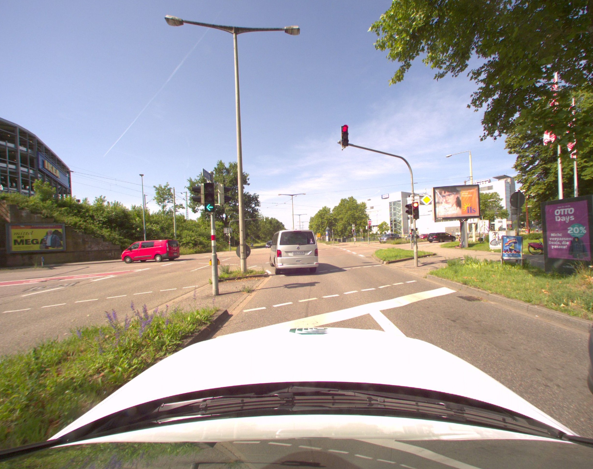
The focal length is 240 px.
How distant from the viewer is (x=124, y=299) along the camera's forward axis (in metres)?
7.08

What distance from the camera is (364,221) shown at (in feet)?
259

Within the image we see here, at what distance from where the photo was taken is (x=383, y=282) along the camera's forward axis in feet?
25.9

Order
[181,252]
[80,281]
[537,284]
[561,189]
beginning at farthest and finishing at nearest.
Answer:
[561,189], [181,252], [80,281], [537,284]

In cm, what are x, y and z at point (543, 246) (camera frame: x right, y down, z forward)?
(835, 40, 762)

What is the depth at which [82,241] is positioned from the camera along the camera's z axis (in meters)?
26.6

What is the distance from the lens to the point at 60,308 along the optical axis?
6546mm

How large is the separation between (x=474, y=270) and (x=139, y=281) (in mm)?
13311

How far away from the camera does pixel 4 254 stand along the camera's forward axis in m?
23.7

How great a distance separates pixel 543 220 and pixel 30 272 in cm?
2998

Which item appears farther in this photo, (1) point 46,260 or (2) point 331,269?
(1) point 46,260

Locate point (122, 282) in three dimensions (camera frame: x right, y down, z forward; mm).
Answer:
(-7862, 2138, 10931)

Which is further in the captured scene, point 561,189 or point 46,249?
point 561,189

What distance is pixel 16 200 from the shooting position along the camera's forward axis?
24.6 metres

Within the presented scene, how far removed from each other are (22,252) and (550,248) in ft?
127

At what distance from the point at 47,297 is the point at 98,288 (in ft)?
4.70

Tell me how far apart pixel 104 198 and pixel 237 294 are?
37.1 m

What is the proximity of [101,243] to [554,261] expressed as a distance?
1431 inches

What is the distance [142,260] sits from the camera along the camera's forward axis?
21658 mm

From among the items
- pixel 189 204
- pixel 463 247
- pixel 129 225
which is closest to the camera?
pixel 463 247

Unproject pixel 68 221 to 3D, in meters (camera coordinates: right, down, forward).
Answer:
(-24.49, -1.40, 26.37)

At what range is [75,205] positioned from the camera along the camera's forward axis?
29.5 m

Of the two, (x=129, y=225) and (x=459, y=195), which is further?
(x=129, y=225)
